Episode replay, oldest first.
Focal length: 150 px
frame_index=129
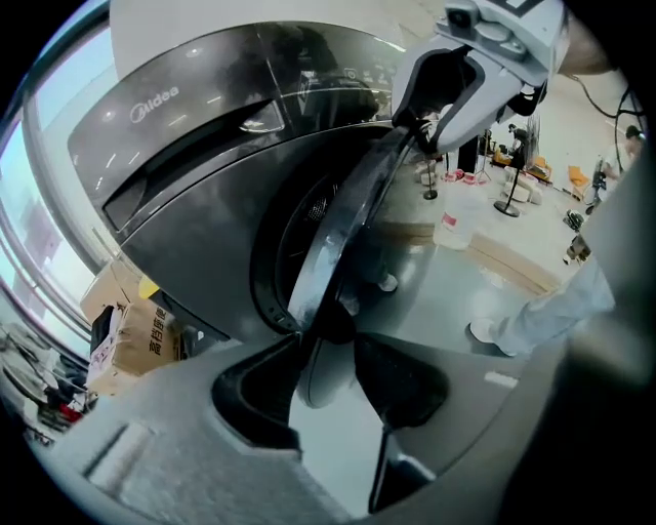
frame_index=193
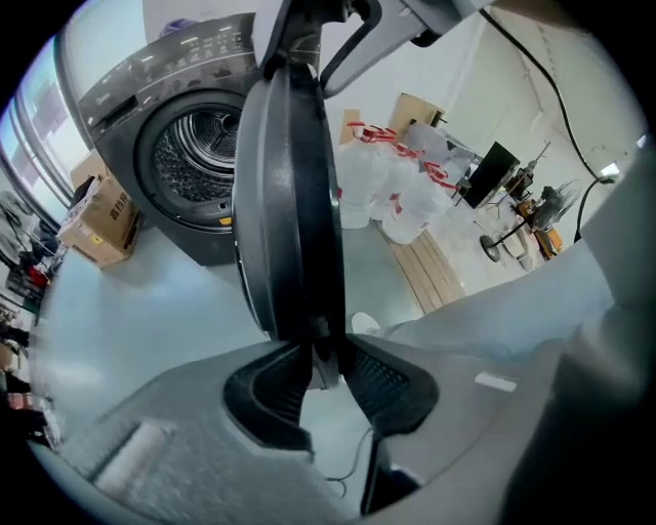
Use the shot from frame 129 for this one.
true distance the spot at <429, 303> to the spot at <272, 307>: 29.6 inches
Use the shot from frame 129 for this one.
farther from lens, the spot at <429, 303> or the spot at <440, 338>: the spot at <429, 303>
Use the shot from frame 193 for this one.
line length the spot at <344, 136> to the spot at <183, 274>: 57.5 inches
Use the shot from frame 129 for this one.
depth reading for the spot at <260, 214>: 6.3 inches
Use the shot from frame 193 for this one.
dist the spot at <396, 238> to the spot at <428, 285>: 15.2 inches
